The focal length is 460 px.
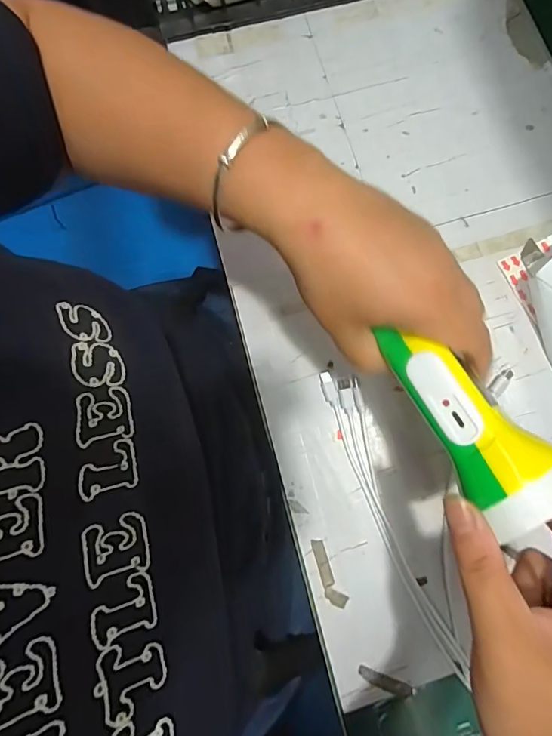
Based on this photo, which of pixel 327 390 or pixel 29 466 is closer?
pixel 29 466

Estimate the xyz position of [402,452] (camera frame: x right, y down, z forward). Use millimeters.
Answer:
(96, 58, 342)

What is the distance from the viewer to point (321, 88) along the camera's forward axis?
370mm

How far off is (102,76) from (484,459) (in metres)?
0.257

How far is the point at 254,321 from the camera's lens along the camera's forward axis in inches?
14.17

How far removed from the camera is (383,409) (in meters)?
0.345

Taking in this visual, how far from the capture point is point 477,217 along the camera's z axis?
0.344m

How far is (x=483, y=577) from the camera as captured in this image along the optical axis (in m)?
0.199

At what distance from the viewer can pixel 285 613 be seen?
0.359 metres

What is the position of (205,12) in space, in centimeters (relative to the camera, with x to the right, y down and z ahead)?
(-6.4, -33.0, 38.0)

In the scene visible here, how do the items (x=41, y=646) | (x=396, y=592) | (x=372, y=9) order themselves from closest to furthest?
(x=41, y=646) < (x=396, y=592) < (x=372, y=9)

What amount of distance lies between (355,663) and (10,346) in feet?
0.966

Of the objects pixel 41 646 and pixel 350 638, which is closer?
pixel 41 646

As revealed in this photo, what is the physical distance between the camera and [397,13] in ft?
1.200

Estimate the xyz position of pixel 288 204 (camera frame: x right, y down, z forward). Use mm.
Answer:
(7, -76, 197)

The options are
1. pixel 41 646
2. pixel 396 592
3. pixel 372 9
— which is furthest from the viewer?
pixel 372 9

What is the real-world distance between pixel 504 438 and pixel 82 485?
0.182 metres

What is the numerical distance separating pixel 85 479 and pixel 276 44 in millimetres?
396

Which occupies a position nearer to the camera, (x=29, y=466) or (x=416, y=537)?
(x=29, y=466)

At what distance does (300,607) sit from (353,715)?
0.069 meters

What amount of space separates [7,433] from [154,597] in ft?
0.292

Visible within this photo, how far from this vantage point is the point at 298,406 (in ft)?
1.161

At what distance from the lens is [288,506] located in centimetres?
34.9
